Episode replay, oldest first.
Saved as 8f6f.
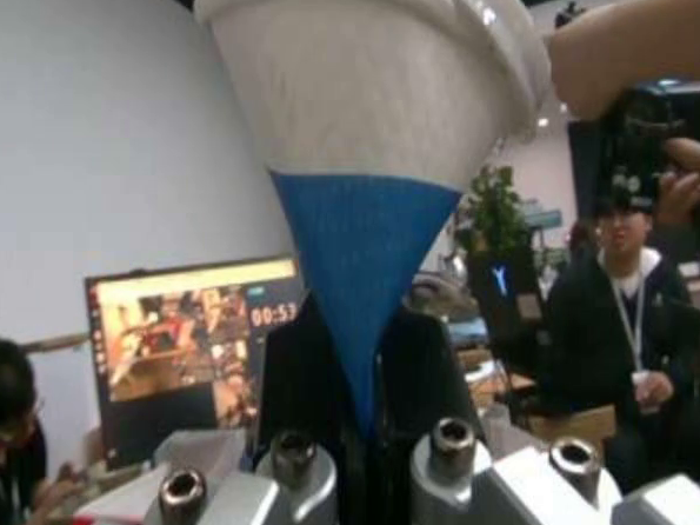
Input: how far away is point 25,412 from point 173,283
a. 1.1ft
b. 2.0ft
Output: b
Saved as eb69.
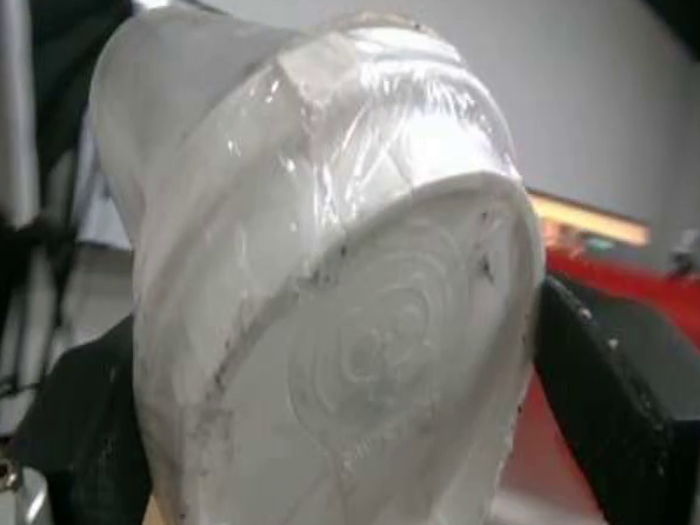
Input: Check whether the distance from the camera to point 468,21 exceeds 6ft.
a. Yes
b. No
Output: a
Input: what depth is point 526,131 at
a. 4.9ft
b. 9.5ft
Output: b
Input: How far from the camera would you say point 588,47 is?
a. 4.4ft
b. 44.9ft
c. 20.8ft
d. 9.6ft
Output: d
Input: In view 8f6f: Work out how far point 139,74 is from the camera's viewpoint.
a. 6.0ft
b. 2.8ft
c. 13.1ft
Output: c
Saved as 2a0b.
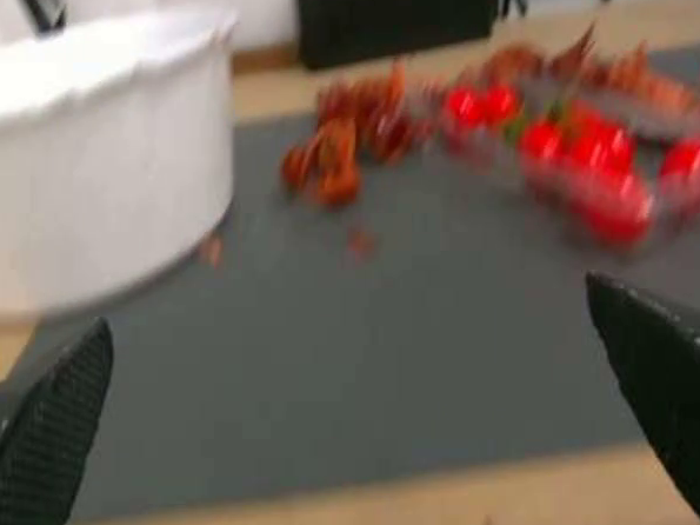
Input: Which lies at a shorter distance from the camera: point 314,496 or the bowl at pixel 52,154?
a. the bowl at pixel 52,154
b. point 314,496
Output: b
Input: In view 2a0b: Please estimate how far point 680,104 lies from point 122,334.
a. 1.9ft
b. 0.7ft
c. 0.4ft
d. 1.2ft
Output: d
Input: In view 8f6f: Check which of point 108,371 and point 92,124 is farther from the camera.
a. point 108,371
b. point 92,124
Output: b
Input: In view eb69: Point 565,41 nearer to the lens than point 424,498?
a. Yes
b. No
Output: b
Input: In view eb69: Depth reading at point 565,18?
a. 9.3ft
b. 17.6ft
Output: a
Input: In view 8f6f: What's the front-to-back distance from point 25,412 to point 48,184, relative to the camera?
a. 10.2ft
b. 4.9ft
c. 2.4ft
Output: b
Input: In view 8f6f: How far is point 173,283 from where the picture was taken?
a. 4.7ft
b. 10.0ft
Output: a
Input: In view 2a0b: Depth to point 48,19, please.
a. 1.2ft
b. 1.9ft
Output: b
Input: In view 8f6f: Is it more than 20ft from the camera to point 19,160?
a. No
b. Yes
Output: a
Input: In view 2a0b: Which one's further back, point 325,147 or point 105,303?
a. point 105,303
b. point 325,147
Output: b
